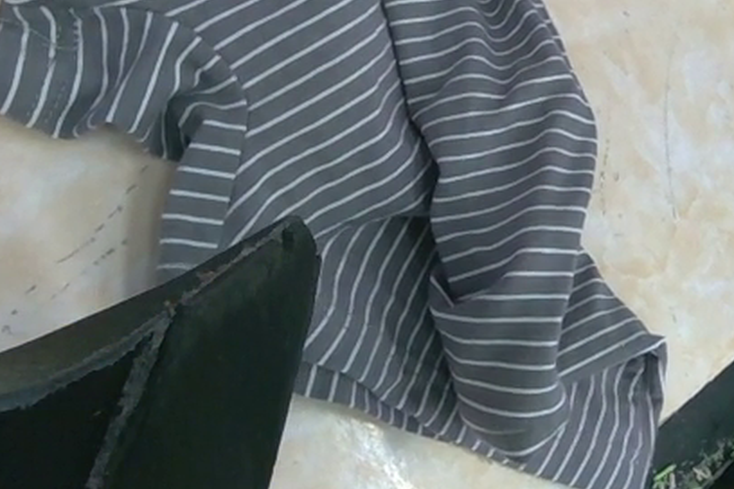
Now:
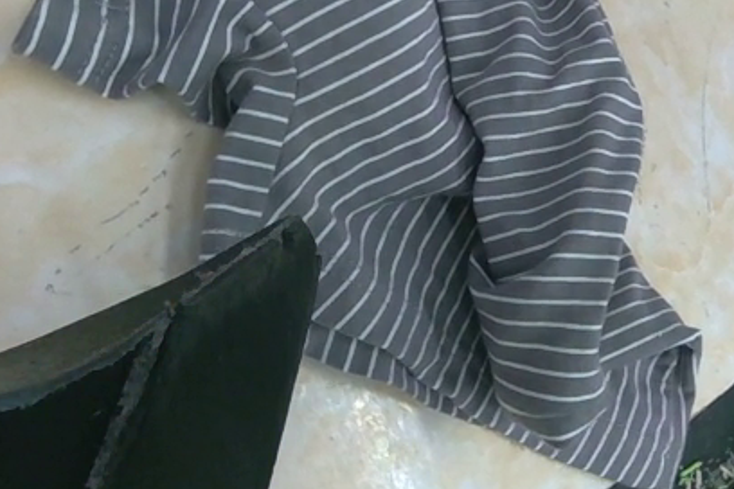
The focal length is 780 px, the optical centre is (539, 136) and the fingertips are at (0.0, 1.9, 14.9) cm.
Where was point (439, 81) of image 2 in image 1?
[393, 105]
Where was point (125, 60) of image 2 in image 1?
[73, 100]
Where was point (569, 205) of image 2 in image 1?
[523, 223]
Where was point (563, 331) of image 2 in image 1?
[521, 348]
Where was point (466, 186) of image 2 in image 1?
[424, 207]
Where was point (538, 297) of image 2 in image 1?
[495, 316]
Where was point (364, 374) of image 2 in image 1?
[325, 399]
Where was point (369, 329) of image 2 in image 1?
[329, 354]
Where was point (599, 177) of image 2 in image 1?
[552, 194]
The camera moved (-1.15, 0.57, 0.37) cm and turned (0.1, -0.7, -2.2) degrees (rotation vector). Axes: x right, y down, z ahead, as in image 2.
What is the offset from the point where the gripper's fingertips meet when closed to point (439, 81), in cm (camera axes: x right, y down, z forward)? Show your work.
Match in image 1: (393, 105)
Lens distortion: small
Without the rotation = (393, 105) rotated by (-0.1, 0.7, 2.2) degrees = (404, 101)
Shift in x = 404 - 439 = -35 px
Pixels from centre = 404 - 539 = -135 px
Depth = (focal length * move right - pixels from centre * move ahead) / shift = (780 * (-1.15) - (-135) * 0.37) / (-35) = (-897 - (-49.95)) / (-35) = -847.05 / (-35) = 24.2 cm
Right of the camera = (x - centre x) * depth / focal length = (439 - 539) * 24.2 / 780 = -3.1 cm
Down from the camera = (y - centre y) * depth / focal length = (81 - 136) * 24.2 / 780 = -1.7 cm
From the fingertips = (right, down, depth) - fingertips = (-3.1, -1.7, 24.2) - (0.0, 1.9, 14.9) = (-3.1, -3.6, 9.3) cm
Would closing now pinch that exact spot? no
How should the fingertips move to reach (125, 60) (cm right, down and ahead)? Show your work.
Match in image 1: (73, 100)
Lens distortion: small
Without the rotation = (73, 100) rotated by (-0.1, 0.7, 2.2) degrees = (88, 84)
Shift in x = 88 - 125 = -37 px
Pixels from centre = 88 - 539 = -451 px
Depth = (focal length * move right - pixels from centre * move ahead) / shift = (780 * (-1.15) - (-451) * 0.37) / (-37) = (-897 - (-166.87)) / (-37) = -730.13 / (-37) = 19.7 cm
Right of the camera ~ -10.6 cm
Down from the camera ~ -2.0 cm
From the fingertips = (right, down, depth) - fingertips = (-10.6, -2.0, 19.7) - (0.0, 1.9, 14.9) = (-10.6, -3.9, 4.8) cm
Would closing now pinch that exact spot? no
